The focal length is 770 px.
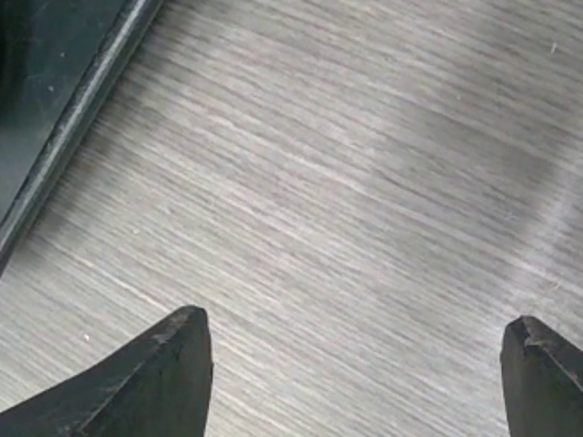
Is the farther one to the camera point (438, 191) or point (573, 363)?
point (438, 191)

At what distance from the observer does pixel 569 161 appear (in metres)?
0.168

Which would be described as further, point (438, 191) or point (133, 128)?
point (133, 128)

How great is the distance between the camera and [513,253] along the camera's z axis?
0.593ft

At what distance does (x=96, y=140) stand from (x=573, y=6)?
147 mm

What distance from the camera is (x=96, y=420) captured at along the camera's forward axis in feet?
0.306

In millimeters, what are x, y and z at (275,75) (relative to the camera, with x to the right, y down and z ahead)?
(-3, -37, 203)

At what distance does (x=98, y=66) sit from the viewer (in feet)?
0.696

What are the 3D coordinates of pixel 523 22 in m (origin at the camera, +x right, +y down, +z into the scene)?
(0.052, -0.043, 0.166)

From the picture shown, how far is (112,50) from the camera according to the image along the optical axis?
209 mm

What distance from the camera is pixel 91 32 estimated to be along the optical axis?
23.0cm

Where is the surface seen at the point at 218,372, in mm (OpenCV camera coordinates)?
(-22, 48, 242)

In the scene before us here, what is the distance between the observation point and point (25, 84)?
0.821 feet

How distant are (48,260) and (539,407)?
0.642ft

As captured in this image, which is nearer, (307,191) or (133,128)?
(307,191)

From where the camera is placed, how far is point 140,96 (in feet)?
0.749

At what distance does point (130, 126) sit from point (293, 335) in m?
0.078

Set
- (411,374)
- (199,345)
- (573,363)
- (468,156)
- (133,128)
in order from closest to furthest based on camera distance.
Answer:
1. (573,363)
2. (199,345)
3. (468,156)
4. (411,374)
5. (133,128)

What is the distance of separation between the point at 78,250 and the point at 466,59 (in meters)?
0.147

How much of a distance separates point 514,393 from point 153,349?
2.52 inches

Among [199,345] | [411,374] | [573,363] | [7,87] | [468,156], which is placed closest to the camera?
[573,363]

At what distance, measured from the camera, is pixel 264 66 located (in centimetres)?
20.4

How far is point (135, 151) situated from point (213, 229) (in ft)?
0.112
